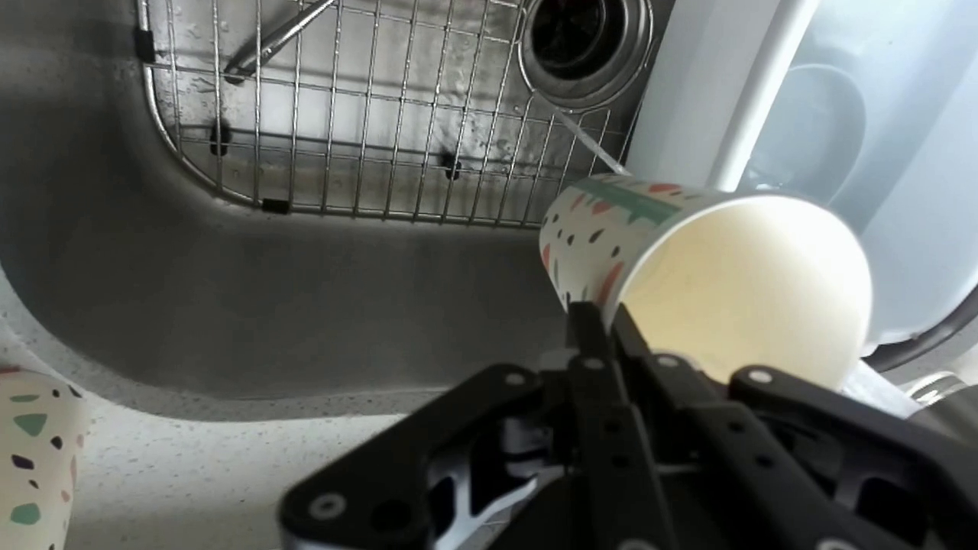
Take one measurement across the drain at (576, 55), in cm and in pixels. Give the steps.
Real span ≈ 12.0 cm
Edge pixels: (519, 55), (649, 55)
Apparent span = 649 − 519 = 130 px
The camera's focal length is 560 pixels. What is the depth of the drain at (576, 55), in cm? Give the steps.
Distance = focal length × real span ÷ apparent span = 560 × 12.0 ÷ 130 = 51.7 cm
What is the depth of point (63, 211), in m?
0.293
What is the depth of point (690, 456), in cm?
10.1
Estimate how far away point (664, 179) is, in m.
0.452
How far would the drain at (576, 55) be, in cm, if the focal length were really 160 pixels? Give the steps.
Distance = focal length × real span ÷ apparent span = 160 × 12.0 ÷ 130 = 14.8 cm
